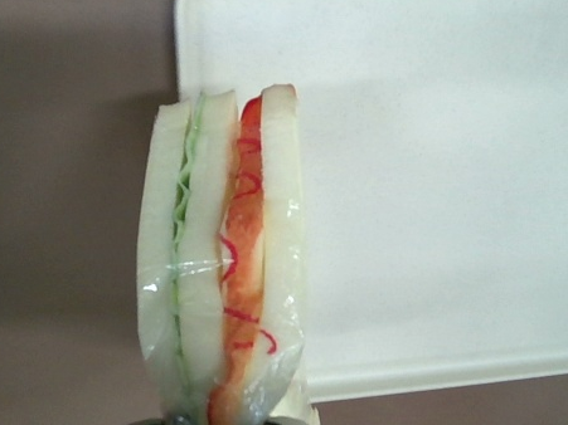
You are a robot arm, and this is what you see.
Based on this photo, what's the distance between point (13,108) and the sandwich at (219,313)?
a: 258 mm b: 65 mm c: 103 mm d: 163 mm
=> d: 163 mm
Based on this photo, what's the distance between point (35,313) and point (290,278)?
a: 132 mm b: 197 mm
=> b: 197 mm
Based on this photo, what's the distance between point (284,228) and point (277,314)?
a: 25 mm b: 47 mm c: 90 mm
=> a: 25 mm
Based on this photo, what's the distance between point (115,127) and point (510,286)?
a: 783 mm b: 377 mm c: 544 mm d: 262 mm
=> d: 262 mm
For this image, is point (277,314) less than 270 mm away from the camera?
a: Yes b: No
=> a: Yes
distance camera the sandwich at (219,313)
a: 64 mm b: 31 mm c: 129 mm
=> c: 129 mm
